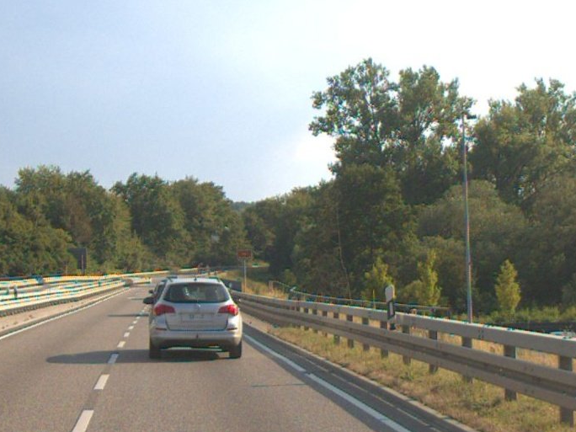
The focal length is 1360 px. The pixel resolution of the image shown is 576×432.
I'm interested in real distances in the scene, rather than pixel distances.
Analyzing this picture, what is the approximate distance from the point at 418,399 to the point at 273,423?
2.22 m

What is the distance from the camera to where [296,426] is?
1526cm

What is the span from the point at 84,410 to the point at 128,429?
95.2 inches

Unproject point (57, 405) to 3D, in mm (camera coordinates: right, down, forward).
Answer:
(-3029, 2378, 17663)

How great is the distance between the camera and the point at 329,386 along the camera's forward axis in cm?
2158

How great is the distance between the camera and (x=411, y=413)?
52.8 feet

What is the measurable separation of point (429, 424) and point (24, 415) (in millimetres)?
4864

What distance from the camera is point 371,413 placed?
659 inches

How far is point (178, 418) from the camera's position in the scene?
52.6ft

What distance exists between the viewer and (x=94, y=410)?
55.7 ft

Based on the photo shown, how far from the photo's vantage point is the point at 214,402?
1847 centimetres

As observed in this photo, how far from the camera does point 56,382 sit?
2226 centimetres

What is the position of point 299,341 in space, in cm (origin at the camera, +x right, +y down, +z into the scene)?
(29, 307, 3478)

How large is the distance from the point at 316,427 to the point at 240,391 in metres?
5.41

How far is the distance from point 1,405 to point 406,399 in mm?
5259

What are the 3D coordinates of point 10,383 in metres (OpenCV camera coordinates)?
(-4.57, 2.63, 22.10)

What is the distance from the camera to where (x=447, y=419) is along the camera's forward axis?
15.0 metres

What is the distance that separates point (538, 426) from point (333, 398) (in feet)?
19.4
